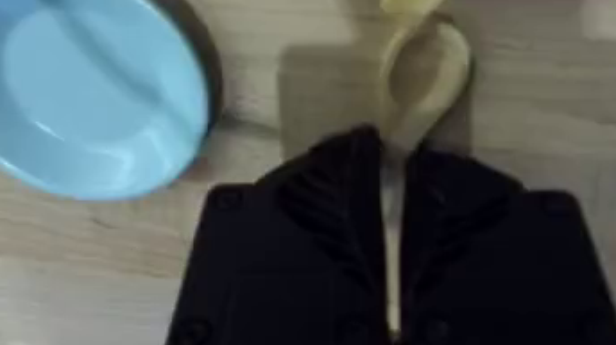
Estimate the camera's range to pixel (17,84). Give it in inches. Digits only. 8.1
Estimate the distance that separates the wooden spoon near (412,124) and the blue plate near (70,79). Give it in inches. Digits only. 4.1
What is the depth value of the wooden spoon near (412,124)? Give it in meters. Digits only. 0.205
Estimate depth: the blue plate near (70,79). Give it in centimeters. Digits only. 20.2
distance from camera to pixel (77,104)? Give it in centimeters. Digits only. 20.7
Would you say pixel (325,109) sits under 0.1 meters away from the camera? no
